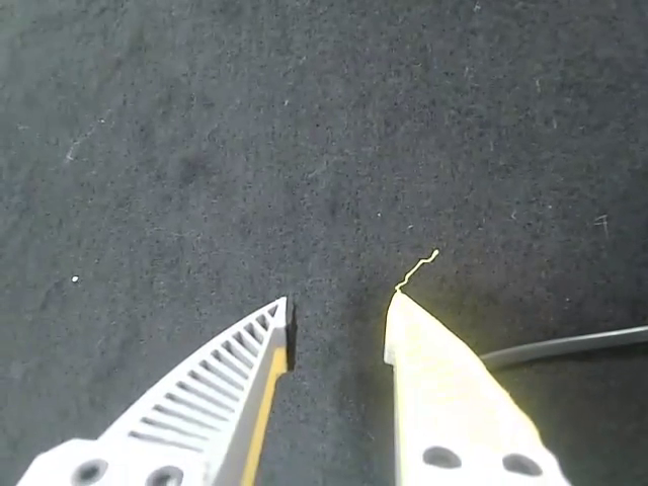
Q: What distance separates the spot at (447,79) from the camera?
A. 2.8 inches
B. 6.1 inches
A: B
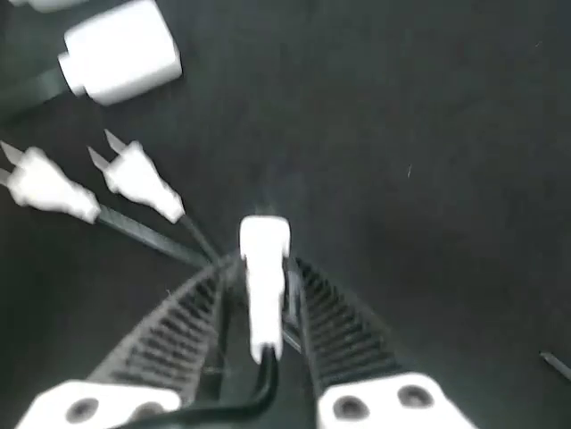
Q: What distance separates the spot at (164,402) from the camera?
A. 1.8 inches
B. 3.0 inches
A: B
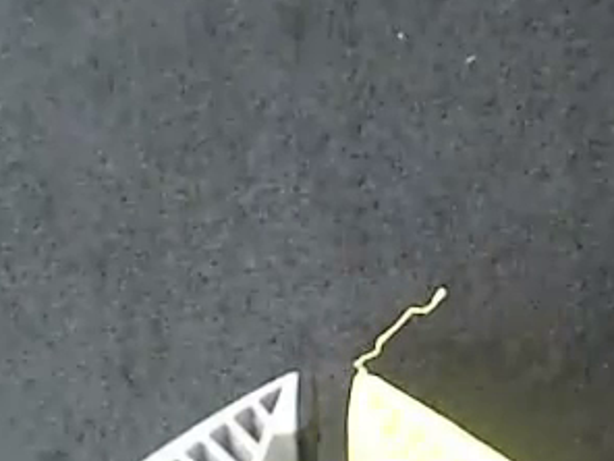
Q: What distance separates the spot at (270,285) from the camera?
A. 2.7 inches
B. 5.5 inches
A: B
